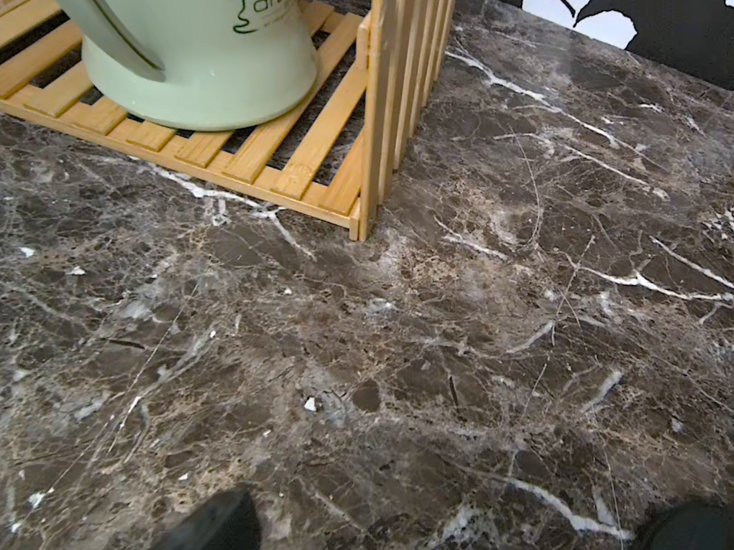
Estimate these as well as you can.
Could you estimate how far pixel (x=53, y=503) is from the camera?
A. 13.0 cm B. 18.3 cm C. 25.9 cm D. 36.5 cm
C. 25.9 cm

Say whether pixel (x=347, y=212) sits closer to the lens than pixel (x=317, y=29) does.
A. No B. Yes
B. Yes

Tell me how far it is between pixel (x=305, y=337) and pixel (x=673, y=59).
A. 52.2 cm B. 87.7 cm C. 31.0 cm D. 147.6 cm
A. 52.2 cm

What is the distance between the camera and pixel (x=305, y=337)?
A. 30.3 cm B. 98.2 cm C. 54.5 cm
A. 30.3 cm

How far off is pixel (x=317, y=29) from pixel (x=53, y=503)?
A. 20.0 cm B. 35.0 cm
B. 35.0 cm

